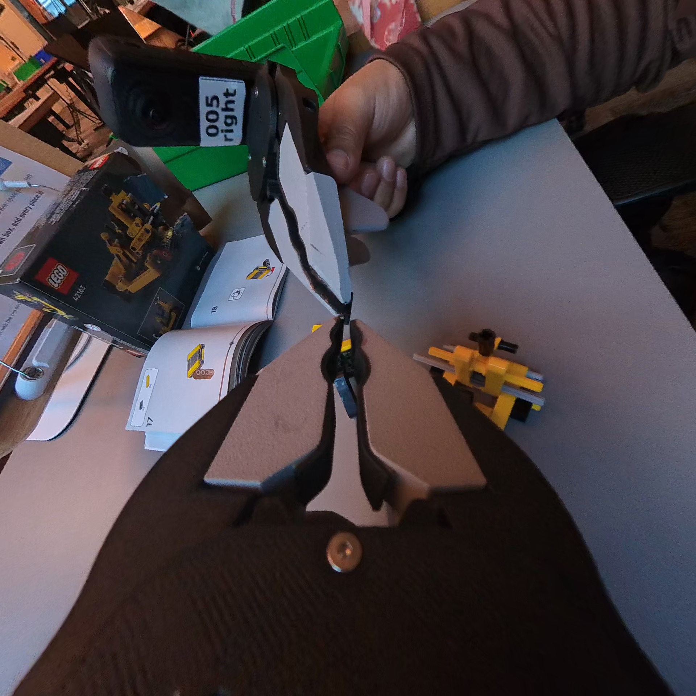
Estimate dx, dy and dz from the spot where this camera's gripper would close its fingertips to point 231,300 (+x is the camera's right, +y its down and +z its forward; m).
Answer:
(-0.116, -0.032, 0.138)

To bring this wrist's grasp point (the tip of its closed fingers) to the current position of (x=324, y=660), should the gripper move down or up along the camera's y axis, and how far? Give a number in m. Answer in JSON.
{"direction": "down", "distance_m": 0.057}

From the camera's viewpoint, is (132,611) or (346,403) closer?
(132,611)

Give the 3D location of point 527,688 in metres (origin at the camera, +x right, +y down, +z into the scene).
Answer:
(0.023, 0.043, 0.037)

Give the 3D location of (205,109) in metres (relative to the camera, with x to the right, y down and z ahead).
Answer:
(-0.088, -0.147, 0.180)

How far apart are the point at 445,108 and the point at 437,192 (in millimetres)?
58

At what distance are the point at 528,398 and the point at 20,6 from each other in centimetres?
696.8

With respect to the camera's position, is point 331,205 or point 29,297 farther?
point 29,297

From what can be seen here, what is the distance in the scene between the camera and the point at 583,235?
19.3cm

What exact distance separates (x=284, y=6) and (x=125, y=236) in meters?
0.424

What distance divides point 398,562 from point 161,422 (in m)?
0.232

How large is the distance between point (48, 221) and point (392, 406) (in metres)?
0.303

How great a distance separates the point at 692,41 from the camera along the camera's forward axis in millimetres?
218

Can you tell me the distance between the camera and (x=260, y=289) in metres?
0.280

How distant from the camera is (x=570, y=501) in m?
0.136

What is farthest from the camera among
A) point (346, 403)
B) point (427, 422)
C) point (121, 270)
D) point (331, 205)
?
point (121, 270)

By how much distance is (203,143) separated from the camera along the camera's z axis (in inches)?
7.69

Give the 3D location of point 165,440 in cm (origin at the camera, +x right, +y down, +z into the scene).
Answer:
(-15.2, 7.7, 24.3)

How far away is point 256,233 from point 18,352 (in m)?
0.236

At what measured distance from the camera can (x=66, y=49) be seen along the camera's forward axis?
3.970 ft

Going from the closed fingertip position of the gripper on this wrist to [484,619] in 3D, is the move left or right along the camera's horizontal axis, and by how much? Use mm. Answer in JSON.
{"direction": "right", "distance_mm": 20}

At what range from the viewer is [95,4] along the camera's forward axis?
7.648 ft

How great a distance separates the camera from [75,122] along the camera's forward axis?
379.5 cm

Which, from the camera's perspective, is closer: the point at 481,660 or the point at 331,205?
the point at 481,660

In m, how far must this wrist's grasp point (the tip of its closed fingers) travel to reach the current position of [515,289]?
0.121

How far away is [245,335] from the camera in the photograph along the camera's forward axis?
0.230 metres

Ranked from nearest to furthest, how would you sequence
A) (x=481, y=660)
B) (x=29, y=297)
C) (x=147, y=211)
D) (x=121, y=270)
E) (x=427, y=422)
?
(x=481, y=660), (x=427, y=422), (x=29, y=297), (x=121, y=270), (x=147, y=211)
